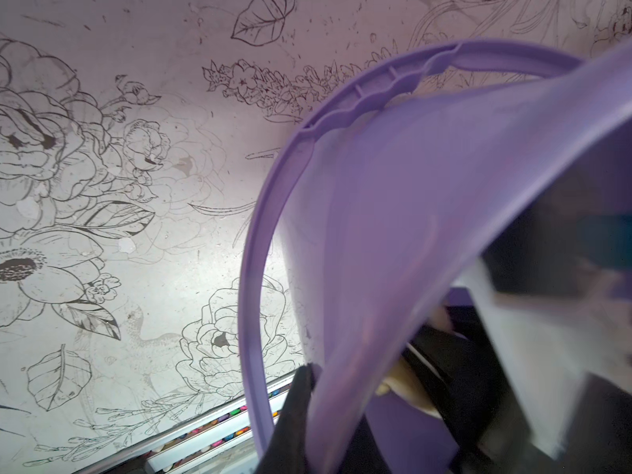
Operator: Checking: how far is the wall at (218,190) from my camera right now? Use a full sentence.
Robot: The photo places the wall at (218,190) at a depth of 21.6 cm.
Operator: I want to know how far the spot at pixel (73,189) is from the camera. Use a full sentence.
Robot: The spot at pixel (73,189) is at a depth of 18.6 cm.
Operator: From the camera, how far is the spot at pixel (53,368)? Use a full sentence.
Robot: From the viewpoint of this photo, the spot at pixel (53,368) is 21.9 cm away.
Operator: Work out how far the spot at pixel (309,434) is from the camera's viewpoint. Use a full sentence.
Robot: As far as I can tell, the spot at pixel (309,434) is 6.5 cm from the camera.
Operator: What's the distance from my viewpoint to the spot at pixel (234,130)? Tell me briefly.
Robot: The depth of the spot at pixel (234,130) is 20.6 cm.
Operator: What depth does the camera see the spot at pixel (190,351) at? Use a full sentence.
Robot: Measured from the camera, the spot at pixel (190,351) is 25.4 cm away.
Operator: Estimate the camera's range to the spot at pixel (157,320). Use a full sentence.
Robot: In camera coordinates, the spot at pixel (157,320) has a depth of 23.4 cm.
